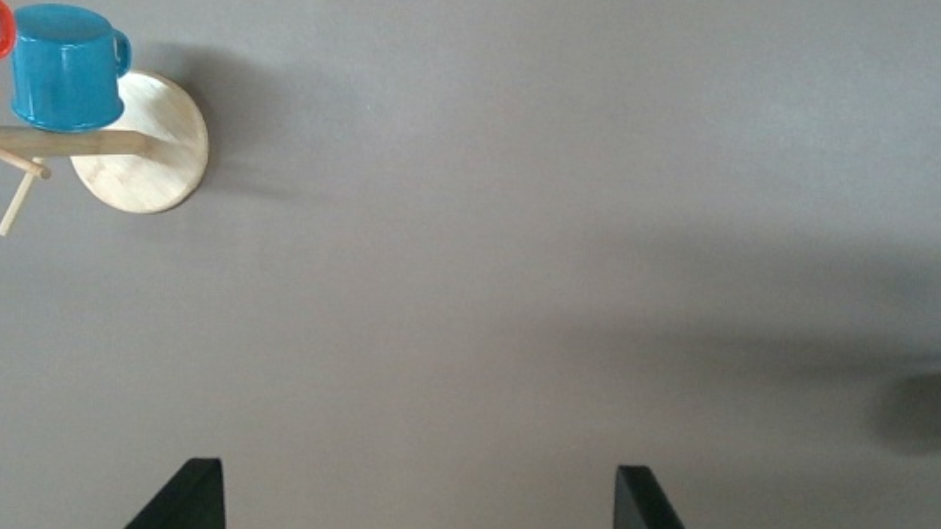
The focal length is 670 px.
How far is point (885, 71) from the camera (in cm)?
58.0
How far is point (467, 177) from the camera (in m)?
0.613
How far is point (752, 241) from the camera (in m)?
0.610
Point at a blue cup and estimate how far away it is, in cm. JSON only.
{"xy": [69, 59], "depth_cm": 45.6}
